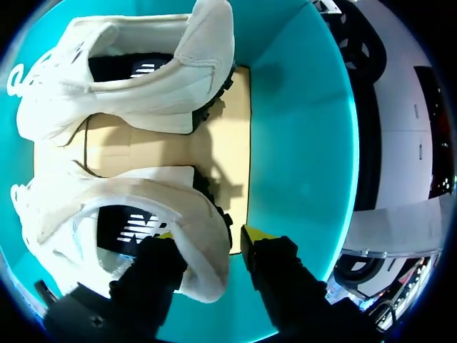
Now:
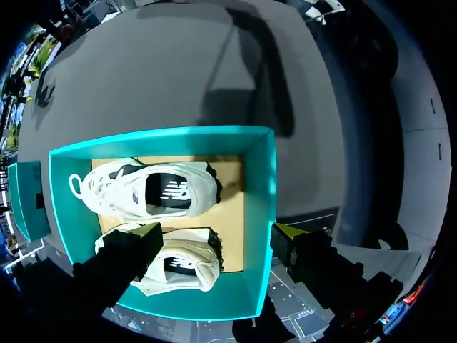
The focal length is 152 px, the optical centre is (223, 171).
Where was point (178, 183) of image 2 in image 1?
[155, 66]
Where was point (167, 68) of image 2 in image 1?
out of view
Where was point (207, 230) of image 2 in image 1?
[190, 170]
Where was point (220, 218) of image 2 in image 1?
[212, 148]
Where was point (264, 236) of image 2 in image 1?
[335, 124]
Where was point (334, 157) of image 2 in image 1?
hidden
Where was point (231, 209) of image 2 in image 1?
[231, 137]
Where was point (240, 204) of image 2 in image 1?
[244, 131]
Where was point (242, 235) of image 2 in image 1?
[245, 185]
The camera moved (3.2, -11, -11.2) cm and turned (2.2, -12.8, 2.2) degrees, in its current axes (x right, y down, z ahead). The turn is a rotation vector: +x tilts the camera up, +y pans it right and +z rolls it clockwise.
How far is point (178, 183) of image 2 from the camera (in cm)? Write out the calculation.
Same point in image 1: (155, 66)
Lens distortion: too large to triangulate
Depth by eye ~ 23.4 cm
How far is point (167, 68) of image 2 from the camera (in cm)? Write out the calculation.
Same point in image 1: out of view, so can't triangulate
Depth by eye ~ 27.2 cm
